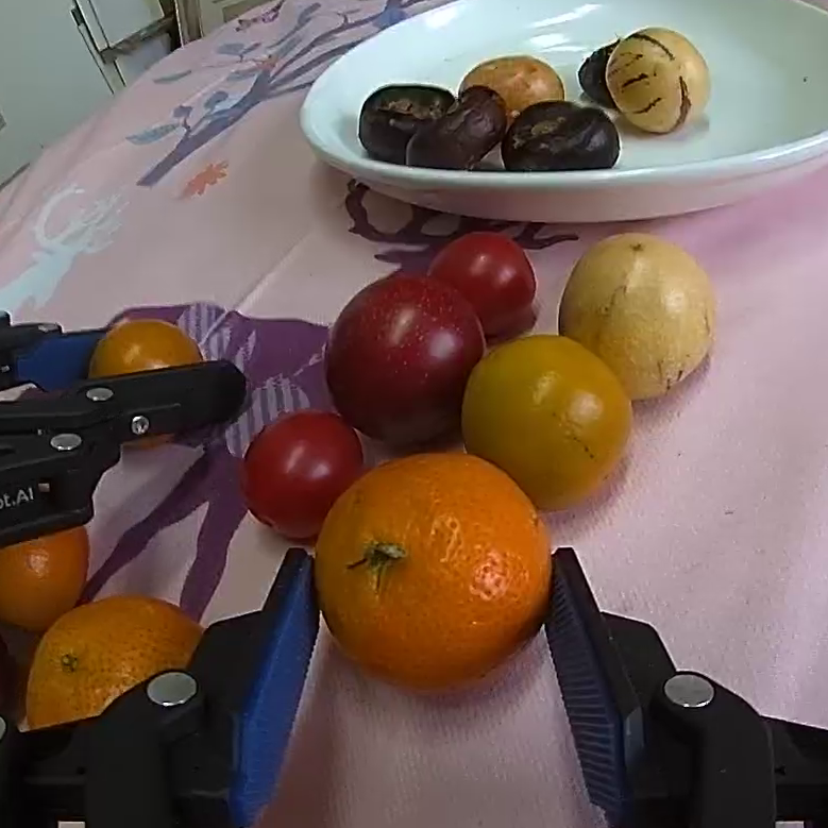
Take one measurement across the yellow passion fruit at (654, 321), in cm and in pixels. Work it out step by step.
True span ≈ 3.9 cm
Endpoints: (583, 255), (702, 365)
Apparent span = √((702 - 583)² + (365 - 255)²) = 162 px
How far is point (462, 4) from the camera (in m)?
0.33
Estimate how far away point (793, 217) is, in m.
0.19
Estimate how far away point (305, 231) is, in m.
0.26
